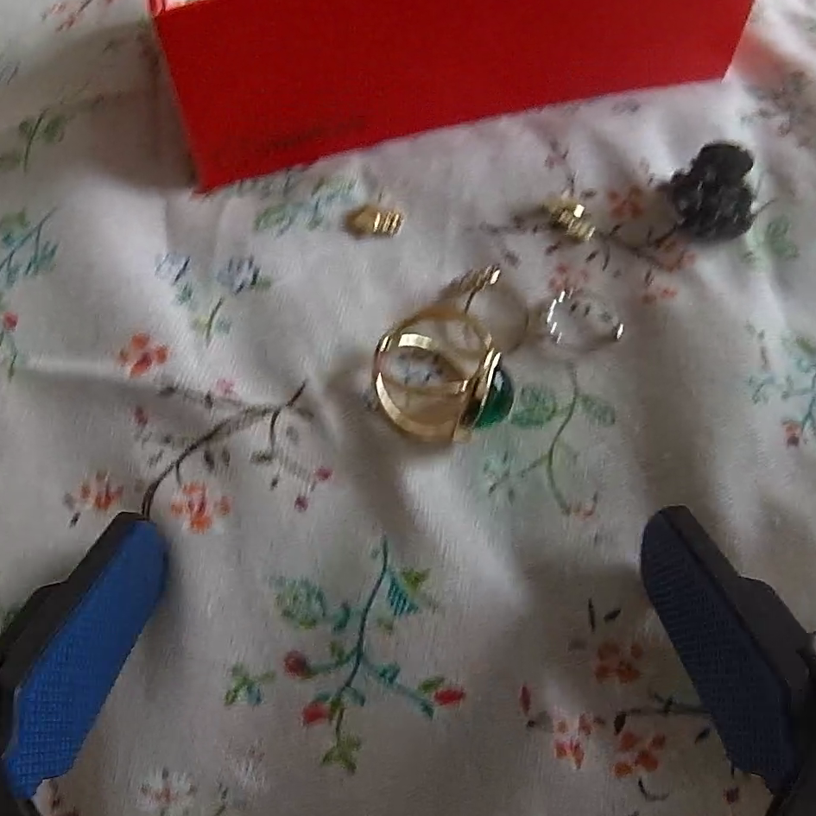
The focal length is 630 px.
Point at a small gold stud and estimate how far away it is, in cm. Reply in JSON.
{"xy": [370, 218], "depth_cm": 15.8}
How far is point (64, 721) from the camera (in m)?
0.066
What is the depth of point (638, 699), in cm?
10.1
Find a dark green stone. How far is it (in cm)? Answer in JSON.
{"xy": [499, 397], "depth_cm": 13.3}
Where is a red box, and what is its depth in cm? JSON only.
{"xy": [298, 70], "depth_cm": 14.1}
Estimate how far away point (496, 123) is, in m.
0.174
